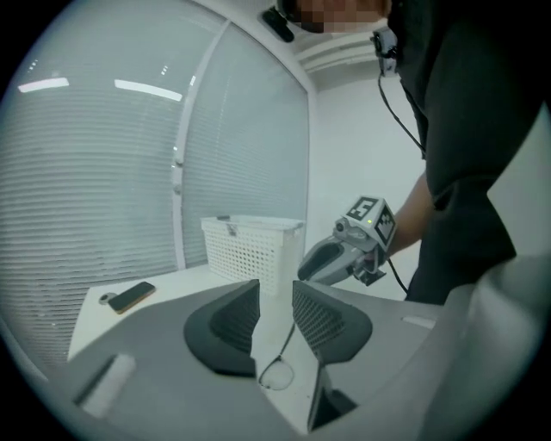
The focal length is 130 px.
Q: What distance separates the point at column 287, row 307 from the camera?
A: About 31.3 cm.
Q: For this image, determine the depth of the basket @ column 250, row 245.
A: Approximately 36.4 cm.
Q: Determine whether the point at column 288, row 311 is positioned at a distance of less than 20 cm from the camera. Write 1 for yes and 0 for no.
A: 0
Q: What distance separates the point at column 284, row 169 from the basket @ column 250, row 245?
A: The distance is about 75.7 cm.
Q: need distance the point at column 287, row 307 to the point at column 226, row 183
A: Just about 58.3 cm.
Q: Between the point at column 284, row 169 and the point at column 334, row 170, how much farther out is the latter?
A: Approximately 18.5 cm.
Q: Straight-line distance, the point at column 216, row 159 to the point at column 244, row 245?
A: Approximately 44.5 cm.
